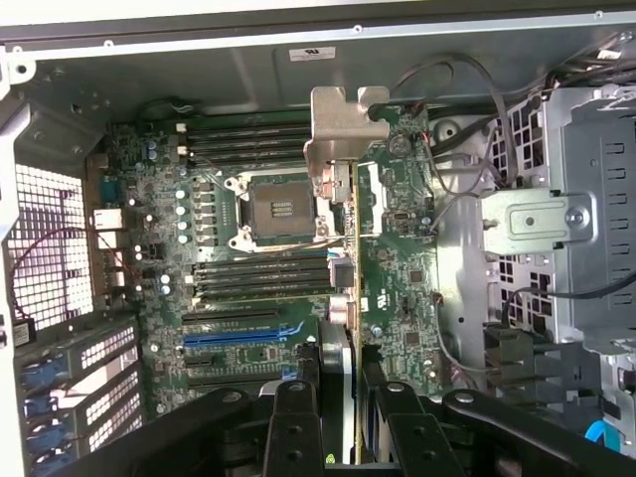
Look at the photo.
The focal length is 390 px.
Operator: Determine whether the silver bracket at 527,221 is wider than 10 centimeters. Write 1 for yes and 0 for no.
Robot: 0
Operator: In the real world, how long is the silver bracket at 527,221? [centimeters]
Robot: 8.3 centimeters.
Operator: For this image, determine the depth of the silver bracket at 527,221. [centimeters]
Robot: 29.0 centimeters.
